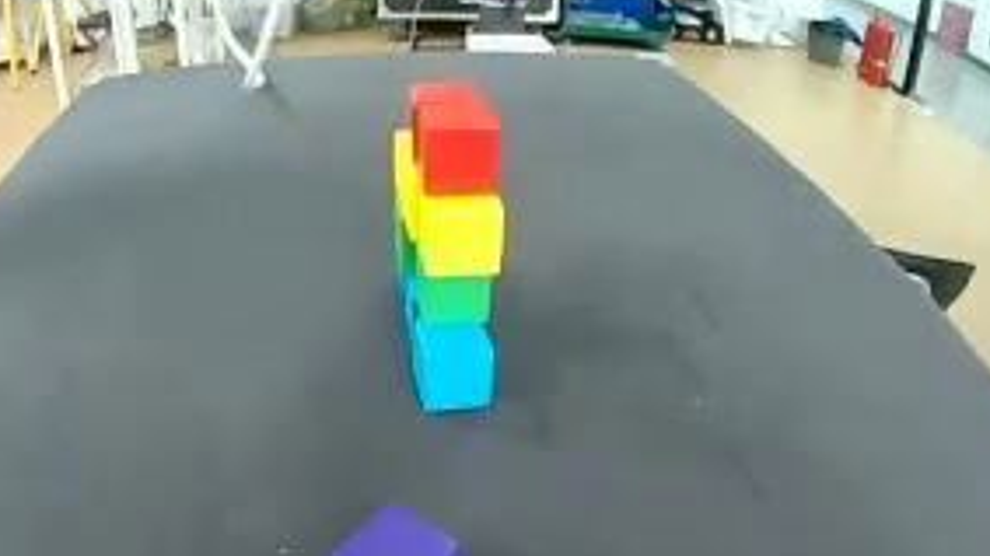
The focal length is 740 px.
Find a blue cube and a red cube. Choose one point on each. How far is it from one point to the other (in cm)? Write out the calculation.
Blue cube: pixel (453, 358), depth: about 31.4 cm
Red cube: pixel (453, 124), depth: about 28.4 cm
Gap across the image: about 9.3 cm
Depth gap = 31.4 - 28.4 = 3.0 cm
Straight-line distance = sqrt(gap across the image^2 + depth gap^2) = sqrt(9.3^2 + 3.0^2) = 9.8 cm
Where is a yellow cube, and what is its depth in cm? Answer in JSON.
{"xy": [460, 229], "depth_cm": 29.0}
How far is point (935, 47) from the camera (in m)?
3.584
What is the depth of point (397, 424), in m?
0.319
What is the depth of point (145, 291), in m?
0.403
